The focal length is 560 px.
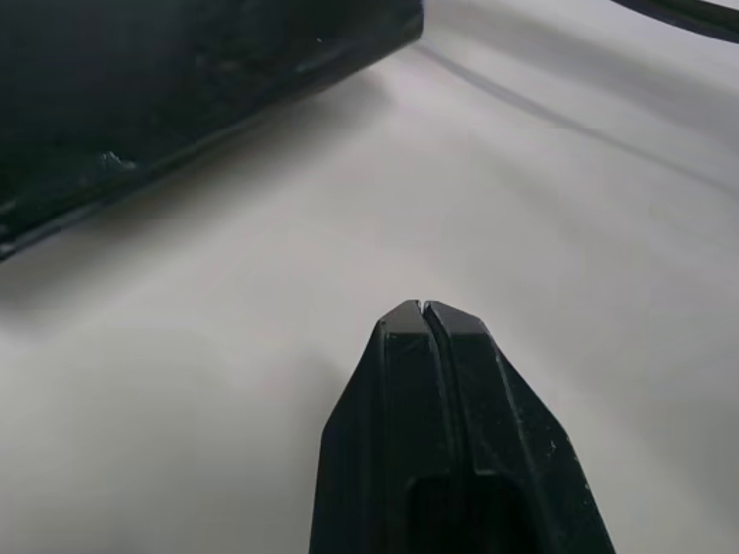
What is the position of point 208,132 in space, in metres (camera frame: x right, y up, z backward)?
(-0.041, 0.037, -0.144)

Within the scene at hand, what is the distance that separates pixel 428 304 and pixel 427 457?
0.104 ft

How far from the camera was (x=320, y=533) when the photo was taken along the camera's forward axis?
61 millimetres

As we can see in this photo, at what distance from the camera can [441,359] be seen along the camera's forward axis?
7.2 centimetres

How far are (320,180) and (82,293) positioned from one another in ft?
0.28

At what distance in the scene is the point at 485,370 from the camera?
7.0 centimetres

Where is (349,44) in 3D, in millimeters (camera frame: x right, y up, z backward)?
(-6, 73, -175)

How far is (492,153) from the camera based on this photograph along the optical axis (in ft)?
0.74

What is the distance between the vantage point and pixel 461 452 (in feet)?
0.20

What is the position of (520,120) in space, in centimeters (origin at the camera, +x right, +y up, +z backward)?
(6.7, 6.9, -24.6)

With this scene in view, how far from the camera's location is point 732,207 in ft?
0.74

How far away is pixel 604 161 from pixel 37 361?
0.710ft

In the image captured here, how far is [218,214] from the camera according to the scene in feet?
0.58

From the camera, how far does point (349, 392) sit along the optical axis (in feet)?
0.26

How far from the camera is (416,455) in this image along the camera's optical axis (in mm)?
60
